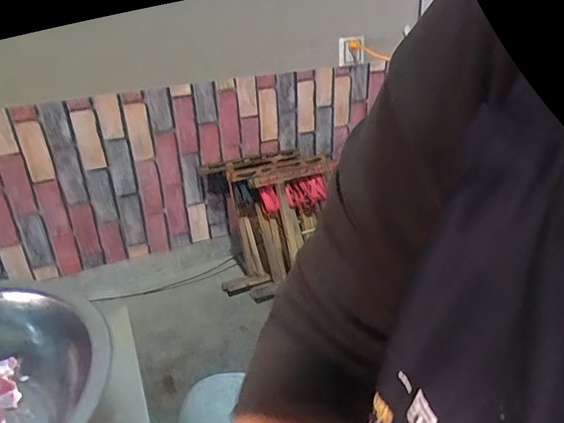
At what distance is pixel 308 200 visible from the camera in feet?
3.918

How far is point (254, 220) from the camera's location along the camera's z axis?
1248 millimetres

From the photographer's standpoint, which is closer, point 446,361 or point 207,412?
point 446,361

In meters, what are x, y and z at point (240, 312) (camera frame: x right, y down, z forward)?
(-0.109, 0.266, 1.184)

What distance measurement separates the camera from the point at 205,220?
4.278 feet

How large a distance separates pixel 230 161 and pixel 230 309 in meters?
0.396

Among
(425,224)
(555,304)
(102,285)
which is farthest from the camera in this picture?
(102,285)

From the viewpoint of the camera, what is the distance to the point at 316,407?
0.238 meters

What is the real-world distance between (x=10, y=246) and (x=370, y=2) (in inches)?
45.40

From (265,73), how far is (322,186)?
0.328 metres

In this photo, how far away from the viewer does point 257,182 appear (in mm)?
1135

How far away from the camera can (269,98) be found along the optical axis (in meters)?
1.198

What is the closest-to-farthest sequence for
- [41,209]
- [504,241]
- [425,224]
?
[504,241], [425,224], [41,209]

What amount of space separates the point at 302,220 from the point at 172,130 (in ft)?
1.317

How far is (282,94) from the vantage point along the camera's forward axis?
121.7cm

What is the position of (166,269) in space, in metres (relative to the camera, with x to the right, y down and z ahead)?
(-0.349, 0.176, 1.362)

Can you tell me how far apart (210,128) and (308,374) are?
38.56 inches

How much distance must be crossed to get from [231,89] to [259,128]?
14.2 cm

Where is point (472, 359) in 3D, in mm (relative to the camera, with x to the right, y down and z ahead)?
(74, 57, 175)

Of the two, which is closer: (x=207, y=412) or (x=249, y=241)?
(x=207, y=412)

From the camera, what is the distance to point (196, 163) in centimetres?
121.0

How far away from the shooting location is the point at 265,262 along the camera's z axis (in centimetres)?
136.0

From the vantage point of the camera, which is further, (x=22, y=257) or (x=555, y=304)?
(x=22, y=257)
